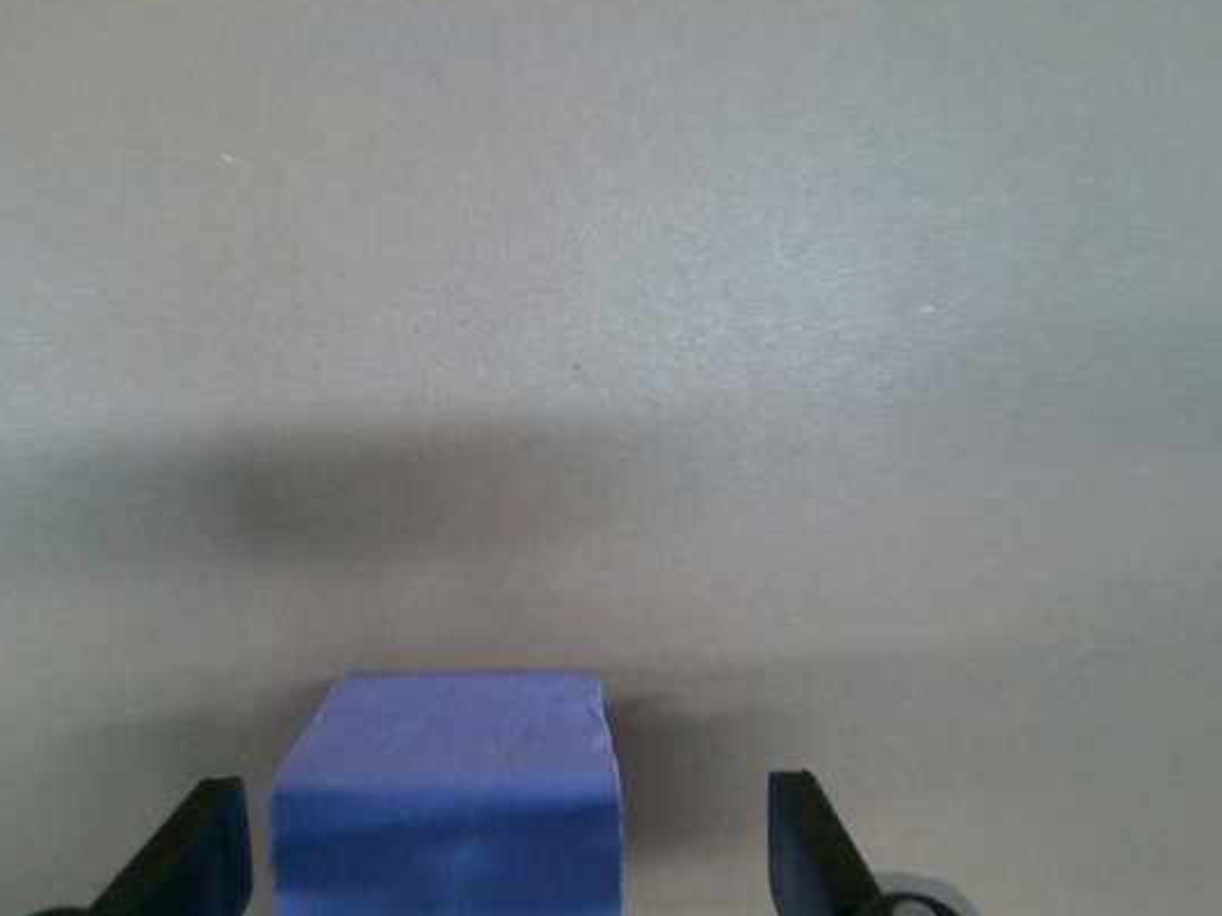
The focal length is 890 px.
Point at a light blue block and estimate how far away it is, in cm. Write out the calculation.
Pixel: (444, 825)
Edge pixels: (272, 845), (619, 840)
Apparent span = √((619 − 272)² + (845 − 840)²) = 347 px
Actual span ≈ 5.7 cm
Depth = focal length × actual span ÷ apparent span = 890 × 5.7 ÷ 347 = 14.6 cm
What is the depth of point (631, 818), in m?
0.203
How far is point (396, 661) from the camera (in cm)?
20.1
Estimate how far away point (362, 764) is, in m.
0.157
